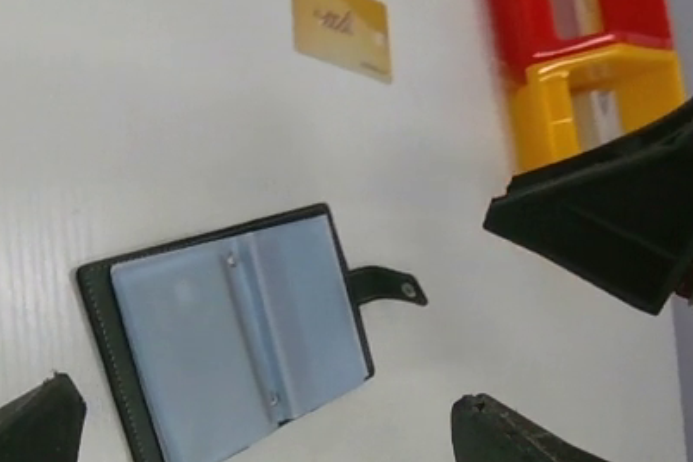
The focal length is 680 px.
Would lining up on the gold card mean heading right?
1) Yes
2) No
1) Yes

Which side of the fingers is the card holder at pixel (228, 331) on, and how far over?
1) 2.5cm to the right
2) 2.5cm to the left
2) 2.5cm to the left

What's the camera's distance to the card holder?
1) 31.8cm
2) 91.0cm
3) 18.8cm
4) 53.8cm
1) 31.8cm

